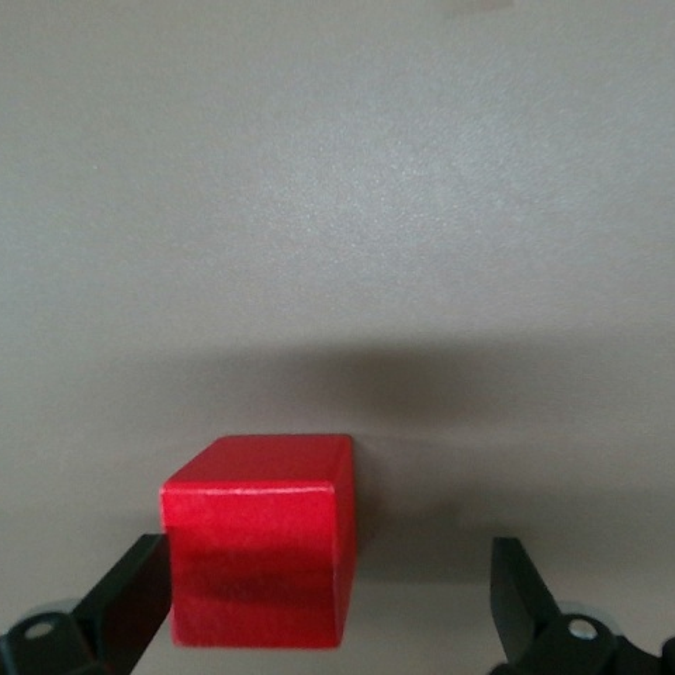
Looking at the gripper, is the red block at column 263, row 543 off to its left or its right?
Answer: left
